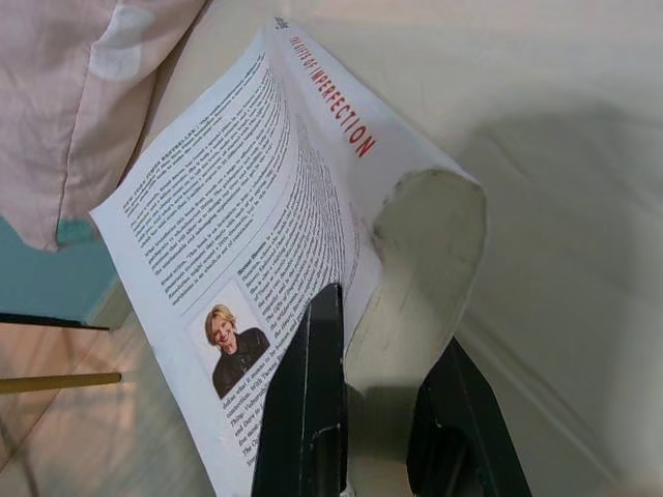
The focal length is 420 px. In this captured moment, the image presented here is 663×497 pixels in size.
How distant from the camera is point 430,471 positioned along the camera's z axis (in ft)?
0.226

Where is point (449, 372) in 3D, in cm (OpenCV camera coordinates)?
(2.0, 2.2, 7.1)

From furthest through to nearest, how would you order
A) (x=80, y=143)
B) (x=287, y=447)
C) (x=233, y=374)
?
1. (x=80, y=143)
2. (x=233, y=374)
3. (x=287, y=447)

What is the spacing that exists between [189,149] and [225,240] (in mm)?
60

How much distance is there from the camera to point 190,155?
0.631 feet

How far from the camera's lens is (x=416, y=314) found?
0.066 metres

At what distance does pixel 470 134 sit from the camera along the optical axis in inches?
5.75

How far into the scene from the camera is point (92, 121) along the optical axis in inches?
10.41

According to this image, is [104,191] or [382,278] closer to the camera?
[382,278]

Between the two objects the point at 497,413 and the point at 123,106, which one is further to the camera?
the point at 123,106

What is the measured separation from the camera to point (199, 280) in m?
0.158

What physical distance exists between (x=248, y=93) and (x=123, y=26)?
12.1cm

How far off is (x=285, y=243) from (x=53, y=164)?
0.214 metres

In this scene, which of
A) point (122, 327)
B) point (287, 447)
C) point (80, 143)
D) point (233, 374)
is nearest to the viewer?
point (287, 447)

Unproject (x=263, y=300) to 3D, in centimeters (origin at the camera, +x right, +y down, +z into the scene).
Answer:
(-2.2, 1.9, 13.8)

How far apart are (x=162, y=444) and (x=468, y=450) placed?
90.7 cm

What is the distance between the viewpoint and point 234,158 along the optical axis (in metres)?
0.178

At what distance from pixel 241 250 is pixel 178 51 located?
20.5 centimetres

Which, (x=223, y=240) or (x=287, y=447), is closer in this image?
(x=287, y=447)

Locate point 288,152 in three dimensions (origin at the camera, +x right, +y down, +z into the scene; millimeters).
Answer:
(-15, -34, 158)

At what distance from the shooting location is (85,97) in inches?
10.11

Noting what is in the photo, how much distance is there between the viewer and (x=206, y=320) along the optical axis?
0.487 ft

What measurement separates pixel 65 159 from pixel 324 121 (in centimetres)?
24.4
